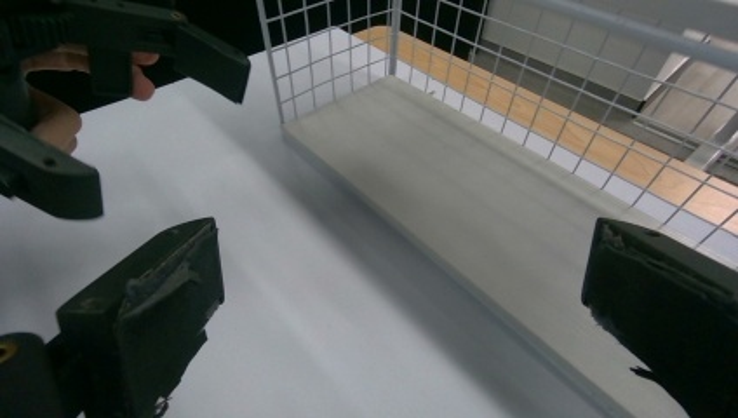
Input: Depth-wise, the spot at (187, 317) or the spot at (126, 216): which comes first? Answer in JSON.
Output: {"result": "spot at (187, 317)"}
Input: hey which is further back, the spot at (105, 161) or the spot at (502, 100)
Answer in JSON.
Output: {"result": "spot at (502, 100)"}
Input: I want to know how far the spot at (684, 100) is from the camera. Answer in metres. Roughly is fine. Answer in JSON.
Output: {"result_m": 1.57}
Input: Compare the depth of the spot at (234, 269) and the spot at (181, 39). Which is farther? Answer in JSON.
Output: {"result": "spot at (234, 269)"}
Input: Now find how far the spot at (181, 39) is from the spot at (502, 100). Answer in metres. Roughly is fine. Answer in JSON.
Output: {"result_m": 0.41}
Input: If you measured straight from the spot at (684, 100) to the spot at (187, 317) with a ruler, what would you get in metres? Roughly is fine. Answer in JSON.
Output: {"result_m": 2.08}
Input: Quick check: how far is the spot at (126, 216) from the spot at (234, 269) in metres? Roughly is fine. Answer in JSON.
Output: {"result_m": 0.11}
